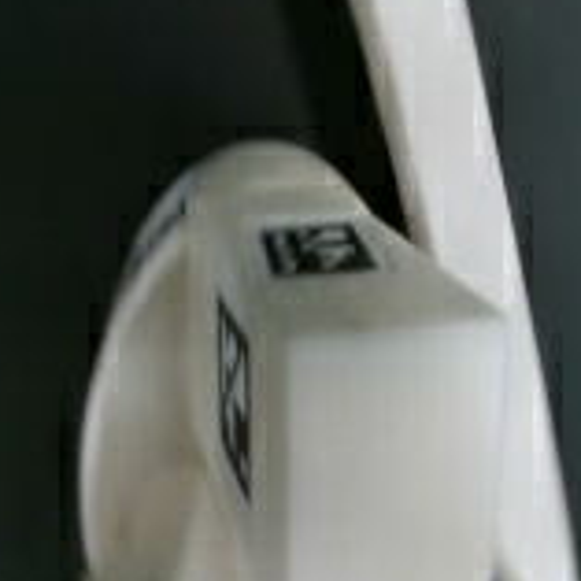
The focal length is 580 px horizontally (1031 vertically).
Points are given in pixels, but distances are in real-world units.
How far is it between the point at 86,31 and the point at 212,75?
34mm

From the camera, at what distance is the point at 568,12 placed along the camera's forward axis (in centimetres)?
17.8

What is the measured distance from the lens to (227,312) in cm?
10.2

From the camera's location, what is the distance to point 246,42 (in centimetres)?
16.7

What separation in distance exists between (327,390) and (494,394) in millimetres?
27

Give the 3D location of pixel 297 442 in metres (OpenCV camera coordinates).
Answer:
(0.001, 0.013, 0.088)

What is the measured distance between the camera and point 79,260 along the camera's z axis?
0.564ft

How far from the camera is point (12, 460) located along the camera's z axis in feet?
0.591

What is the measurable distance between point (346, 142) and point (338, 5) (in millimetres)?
22

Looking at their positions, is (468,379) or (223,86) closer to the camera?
(468,379)

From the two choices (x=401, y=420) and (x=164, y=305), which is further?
(x=164, y=305)

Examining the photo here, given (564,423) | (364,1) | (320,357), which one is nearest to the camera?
(320,357)

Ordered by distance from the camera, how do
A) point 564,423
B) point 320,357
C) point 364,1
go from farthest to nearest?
1. point 564,423
2. point 364,1
3. point 320,357

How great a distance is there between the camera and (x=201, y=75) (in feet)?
0.549

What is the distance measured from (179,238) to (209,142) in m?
0.032

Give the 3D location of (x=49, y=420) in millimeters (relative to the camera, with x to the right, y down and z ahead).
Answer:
(-73, 22, 179)

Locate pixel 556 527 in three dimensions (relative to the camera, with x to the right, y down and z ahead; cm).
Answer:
(8.1, 4.1, 17.5)

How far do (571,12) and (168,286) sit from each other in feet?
0.422

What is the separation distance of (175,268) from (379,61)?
0.061 m

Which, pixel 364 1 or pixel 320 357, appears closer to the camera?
pixel 320 357

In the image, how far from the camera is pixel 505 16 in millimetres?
176

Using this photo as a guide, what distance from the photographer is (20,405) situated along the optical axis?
0.581 ft

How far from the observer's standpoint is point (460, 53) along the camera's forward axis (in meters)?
0.144
